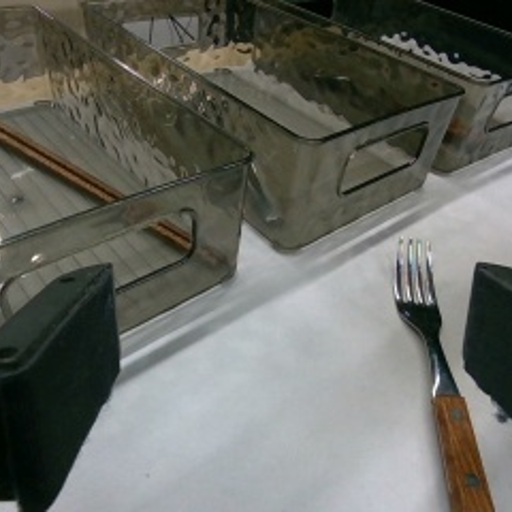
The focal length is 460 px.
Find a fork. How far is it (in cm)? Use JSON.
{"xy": [414, 282], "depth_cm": 27.2}
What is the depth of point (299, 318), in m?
0.243
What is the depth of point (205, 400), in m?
0.202
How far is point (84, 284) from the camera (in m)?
0.086
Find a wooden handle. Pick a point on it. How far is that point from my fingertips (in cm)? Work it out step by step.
Where the fingertips would meet: pixel (294, 287), depth ≈ 11.4 cm
Wooden handle: pixel (464, 472), depth ≈ 17.8 cm
Ahead = object depth - fingertip depth = 17.8 - 11.4 = 6.4 cm
Right of the fingertips ≈ 7.1 cm
Down from the fingertips ≈ 7.6 cm
Distance = √(ahead² + right² + down²) = √(6.4² + 7.1² + 7.6²) = 12.2 cm
